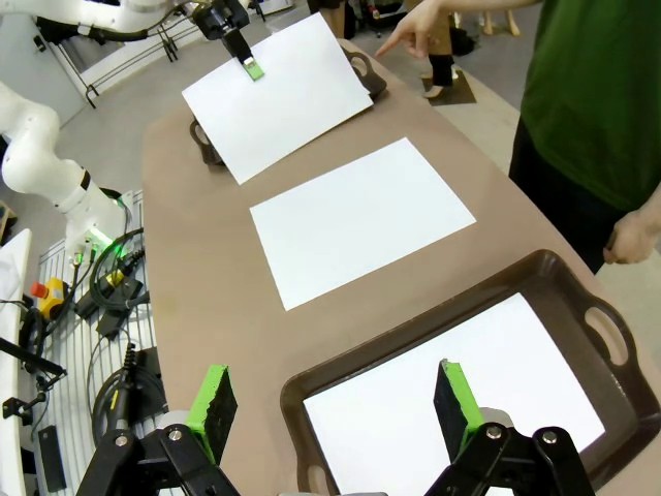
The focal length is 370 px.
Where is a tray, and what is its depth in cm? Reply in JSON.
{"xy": [621, 395], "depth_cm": 31.9}
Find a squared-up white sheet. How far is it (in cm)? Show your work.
Location: (384, 206)
Opposite edges: (268, 259), (442, 179)
Size in pixels = √((442 - 268)² + (259 - 179)²) = 192 px
True size ≈ 29.3 cm
Depth = focal length × true size / size in pixels = 370 × 29.3 / 192 = 56.5 cm
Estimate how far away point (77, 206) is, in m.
0.72
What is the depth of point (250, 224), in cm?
58.6
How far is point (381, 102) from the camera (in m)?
0.69
